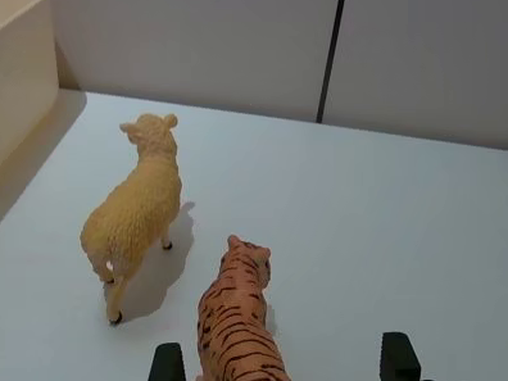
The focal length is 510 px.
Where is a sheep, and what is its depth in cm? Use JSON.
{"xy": [137, 209], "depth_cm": 21.6}
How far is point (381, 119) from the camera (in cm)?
40.2
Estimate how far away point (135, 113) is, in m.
0.376
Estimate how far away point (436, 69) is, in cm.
36.8
